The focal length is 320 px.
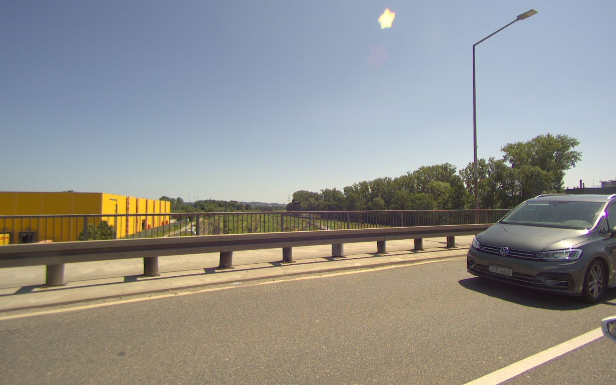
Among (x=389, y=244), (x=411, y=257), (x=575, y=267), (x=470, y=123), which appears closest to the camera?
(x=575, y=267)

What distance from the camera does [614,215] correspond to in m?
5.97

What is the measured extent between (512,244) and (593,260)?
106 centimetres

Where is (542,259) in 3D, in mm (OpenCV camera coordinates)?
(3692, 985, 5017)

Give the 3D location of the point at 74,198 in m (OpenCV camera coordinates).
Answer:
(-58.79, 0.81, 78.63)

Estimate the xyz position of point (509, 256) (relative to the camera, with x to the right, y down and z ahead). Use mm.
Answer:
(3419, 1009, 5416)

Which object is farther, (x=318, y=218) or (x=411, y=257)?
(x=318, y=218)

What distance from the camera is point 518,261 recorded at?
17.2ft

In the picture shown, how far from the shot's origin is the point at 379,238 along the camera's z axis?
7.74 m

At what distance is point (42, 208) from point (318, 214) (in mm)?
93196

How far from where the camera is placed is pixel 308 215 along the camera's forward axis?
10.3 metres

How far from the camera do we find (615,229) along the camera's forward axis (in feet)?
17.2

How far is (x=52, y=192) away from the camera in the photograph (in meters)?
77.5

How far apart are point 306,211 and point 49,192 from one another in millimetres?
92678

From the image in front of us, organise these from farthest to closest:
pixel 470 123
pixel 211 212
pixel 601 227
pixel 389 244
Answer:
pixel 470 123
pixel 389 244
pixel 211 212
pixel 601 227

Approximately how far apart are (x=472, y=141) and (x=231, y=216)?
1164cm

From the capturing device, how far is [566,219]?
21.5ft

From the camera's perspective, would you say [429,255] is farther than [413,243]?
No

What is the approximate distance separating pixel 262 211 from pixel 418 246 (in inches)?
179

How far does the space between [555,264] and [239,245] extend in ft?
17.3

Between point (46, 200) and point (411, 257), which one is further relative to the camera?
point (46, 200)

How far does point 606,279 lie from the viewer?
16.3 ft

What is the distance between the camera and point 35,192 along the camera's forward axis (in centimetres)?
7649
